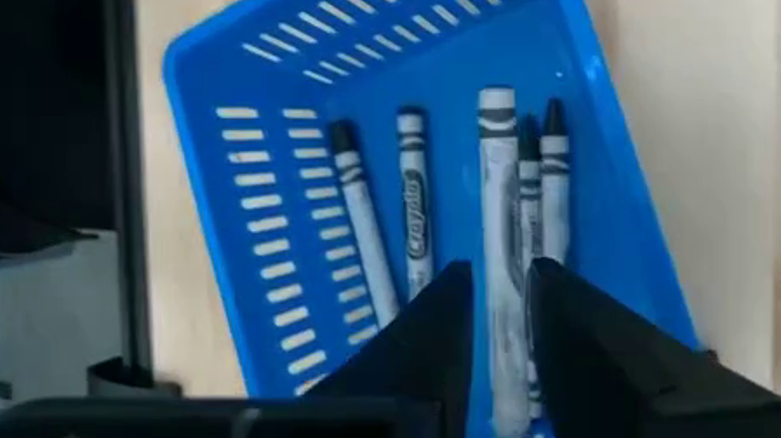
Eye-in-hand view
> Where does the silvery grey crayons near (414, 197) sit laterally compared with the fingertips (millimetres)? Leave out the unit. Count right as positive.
-24
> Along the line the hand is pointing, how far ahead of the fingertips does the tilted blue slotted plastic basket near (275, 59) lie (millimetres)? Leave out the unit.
74
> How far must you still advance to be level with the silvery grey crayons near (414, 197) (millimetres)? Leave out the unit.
71
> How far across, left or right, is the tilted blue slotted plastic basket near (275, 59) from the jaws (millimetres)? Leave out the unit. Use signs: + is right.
-64
